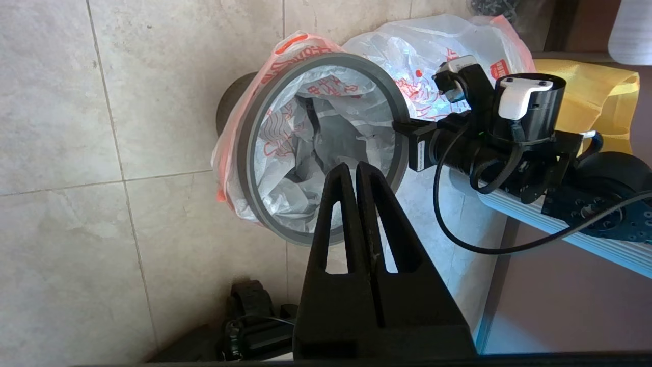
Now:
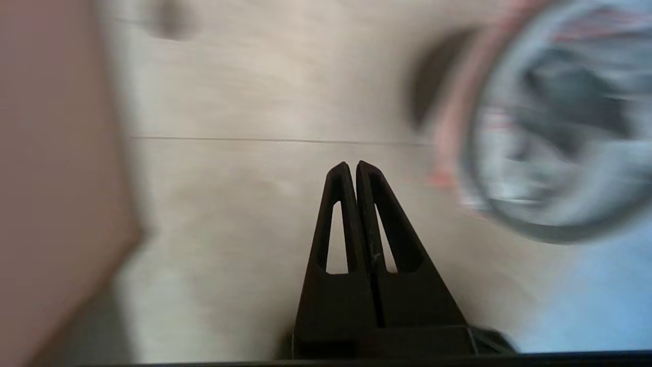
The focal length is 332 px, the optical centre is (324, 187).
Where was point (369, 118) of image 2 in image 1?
[176, 152]
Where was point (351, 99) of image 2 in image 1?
[153, 137]
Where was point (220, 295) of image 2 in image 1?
[45, 356]
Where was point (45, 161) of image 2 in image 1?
out of view
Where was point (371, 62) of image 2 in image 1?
[166, 102]
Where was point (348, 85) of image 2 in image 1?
[147, 124]
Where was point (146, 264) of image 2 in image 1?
out of view
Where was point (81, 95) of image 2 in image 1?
out of view
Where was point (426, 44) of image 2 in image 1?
[215, 82]
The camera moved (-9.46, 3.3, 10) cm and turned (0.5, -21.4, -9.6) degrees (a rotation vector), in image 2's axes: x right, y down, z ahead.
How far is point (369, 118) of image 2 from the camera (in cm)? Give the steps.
In image 1: (176, 152)
Lens distortion: small
Corrected for the turn = (176, 152) rotated by (-0.5, 21.4, 9.6) degrees = (315, 145)
Parallax in x = 315 - 369 = -54 px
Pixels from centre = 315 - 324 = -9 px
Depth = (focal length * move right - pixels from centre * move ahead) / parallax = (332 * (-9.46) - (-9) * 10) / (-54) = (-3140.72 - (-90)) / (-54) = -3050.72 / (-54) = 56.5 cm
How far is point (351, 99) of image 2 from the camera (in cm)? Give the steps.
In image 1: (153, 137)
Lens distortion: small
Corrected for the turn = (153, 137) rotated by (-0.5, 21.4, 9.6) degrees = (299, 130)
Parallax in x = 299 - 351 = -52 px
Pixels from centre = 299 - 324 = -25 px
Depth = (focal length * move right - pixels from centre * move ahead) / parallax = (332 * (-9.46) - (-25) * 10) / (-52) = (-3140.72 - (-250)) / (-52) = -2890.72 / (-52) = 55.6 cm
